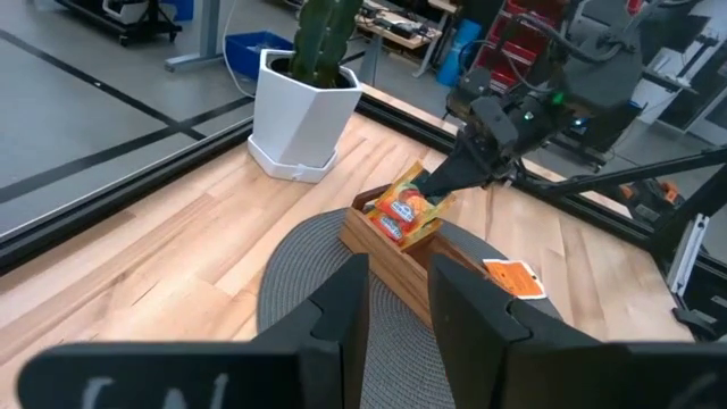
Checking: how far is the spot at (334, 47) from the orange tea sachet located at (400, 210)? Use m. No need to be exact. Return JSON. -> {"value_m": 0.21}
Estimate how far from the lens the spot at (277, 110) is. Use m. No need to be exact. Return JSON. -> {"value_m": 0.46}
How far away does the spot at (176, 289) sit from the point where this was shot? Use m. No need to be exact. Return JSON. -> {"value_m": 0.33}
